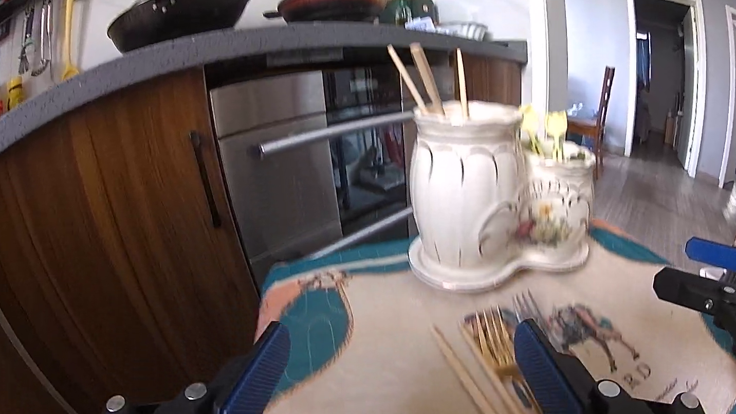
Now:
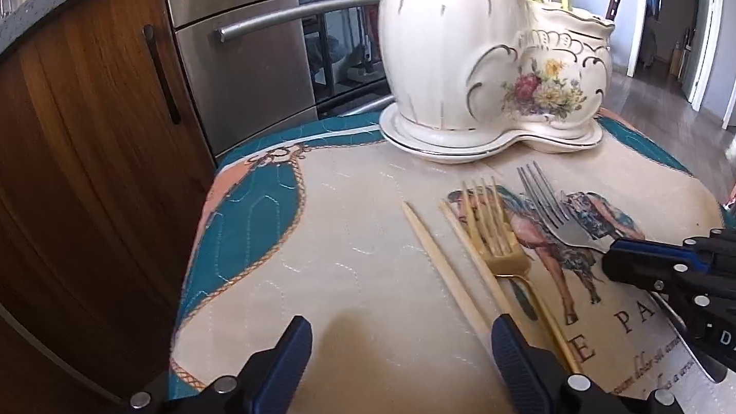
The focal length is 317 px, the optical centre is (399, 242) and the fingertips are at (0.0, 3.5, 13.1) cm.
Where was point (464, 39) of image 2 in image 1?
[478, 202]
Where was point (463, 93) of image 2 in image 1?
[476, 242]
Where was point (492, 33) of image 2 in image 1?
[498, 195]
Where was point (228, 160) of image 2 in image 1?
[277, 276]
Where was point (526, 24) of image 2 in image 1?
[524, 178]
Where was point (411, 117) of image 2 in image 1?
[435, 256]
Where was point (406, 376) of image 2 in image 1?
out of view
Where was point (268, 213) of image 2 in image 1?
[323, 331]
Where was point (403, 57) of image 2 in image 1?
[431, 214]
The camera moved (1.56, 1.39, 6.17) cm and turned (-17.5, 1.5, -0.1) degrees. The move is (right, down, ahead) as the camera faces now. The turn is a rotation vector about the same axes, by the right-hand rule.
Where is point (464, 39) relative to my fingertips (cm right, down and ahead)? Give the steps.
In image 1: (478, 202)
Lens distortion: too large to triangulate
Estimated depth ≈ 13.7 cm
Right of the camera ≈ 3.4 cm
Down from the camera ≈ -10.5 cm
Offset = (right, down, depth) − fingertips = (3.4, -10.5, 13.7) − (0.0, 3.5, 13.1) = (3.4, -14.0, 0.6) cm
Is that point where the fingertips would close? no
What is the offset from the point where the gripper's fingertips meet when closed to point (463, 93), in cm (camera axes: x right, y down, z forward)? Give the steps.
In image 1: (476, 242)
Lens distortion: too large to triangulate
Estimated depth ≈ 16.2 cm
Right of the camera ≈ 3.6 cm
Down from the camera ≈ -8.4 cm
Offset = (right, down, depth) − fingertips = (3.6, -8.4, 16.2) − (0.0, 3.5, 13.1) = (3.6, -11.9, 3.1) cm
Is that point where the fingertips would close? no
